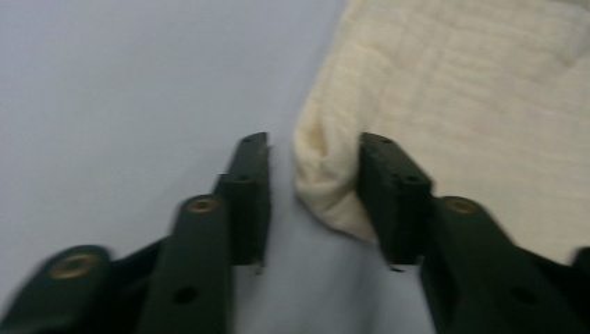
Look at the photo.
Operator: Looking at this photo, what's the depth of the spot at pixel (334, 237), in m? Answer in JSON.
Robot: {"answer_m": 0.103}
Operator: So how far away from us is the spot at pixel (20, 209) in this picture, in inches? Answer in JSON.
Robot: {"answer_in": 4.0}
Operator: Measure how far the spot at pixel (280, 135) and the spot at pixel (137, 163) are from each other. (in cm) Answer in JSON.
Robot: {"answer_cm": 5.4}
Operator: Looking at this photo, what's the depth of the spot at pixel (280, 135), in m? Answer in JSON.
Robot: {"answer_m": 0.110}
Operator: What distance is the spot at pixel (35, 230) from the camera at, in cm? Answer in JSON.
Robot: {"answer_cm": 10.0}
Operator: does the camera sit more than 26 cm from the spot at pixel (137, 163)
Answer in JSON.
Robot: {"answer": false}
